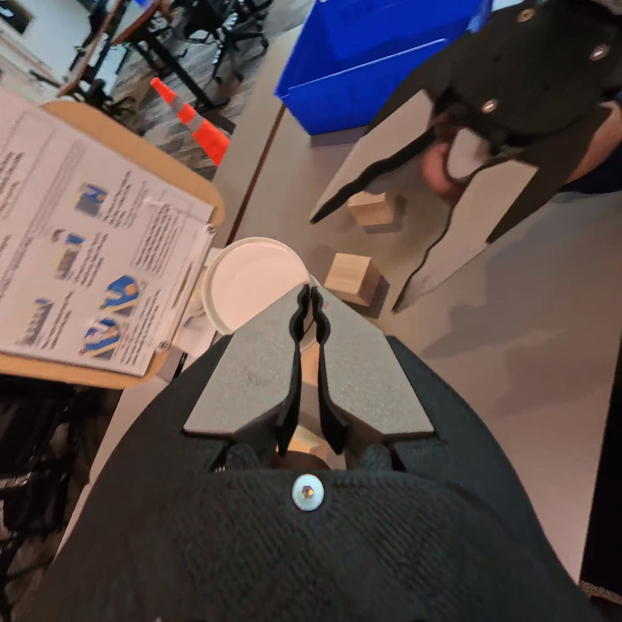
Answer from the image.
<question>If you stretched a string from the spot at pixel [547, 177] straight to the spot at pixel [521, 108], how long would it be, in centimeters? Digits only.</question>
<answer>3.7</answer>
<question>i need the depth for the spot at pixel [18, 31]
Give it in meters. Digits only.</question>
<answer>4.292</answer>
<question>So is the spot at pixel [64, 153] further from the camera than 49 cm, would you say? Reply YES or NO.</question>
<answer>NO</answer>
